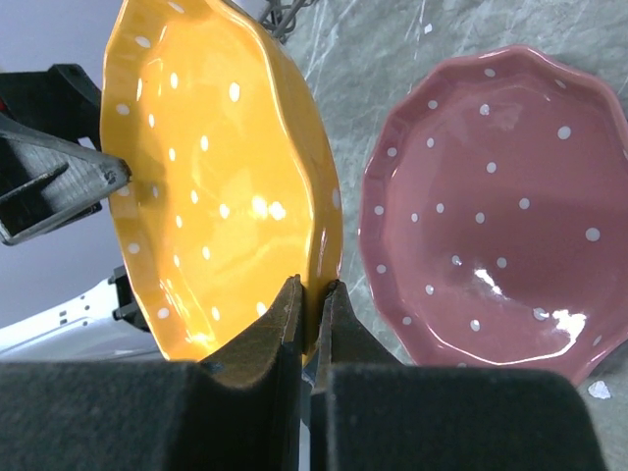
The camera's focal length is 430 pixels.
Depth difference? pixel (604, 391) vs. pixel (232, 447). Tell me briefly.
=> Roughly 15.3 centimeters farther from the camera.
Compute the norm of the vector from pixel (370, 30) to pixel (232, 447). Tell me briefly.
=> Just about 35.3 centimeters.
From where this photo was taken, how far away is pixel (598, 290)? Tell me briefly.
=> Depth: 19.4 centimeters.
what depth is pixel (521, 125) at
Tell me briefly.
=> Depth: 22.3 centimeters.
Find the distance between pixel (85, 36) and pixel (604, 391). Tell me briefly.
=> Close to 78.2 centimeters.
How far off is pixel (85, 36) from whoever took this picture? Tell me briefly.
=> Roughly 66.9 centimeters.
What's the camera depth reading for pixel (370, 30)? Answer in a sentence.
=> I'd say 34.1 centimeters.
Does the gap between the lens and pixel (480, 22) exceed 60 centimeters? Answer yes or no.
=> no
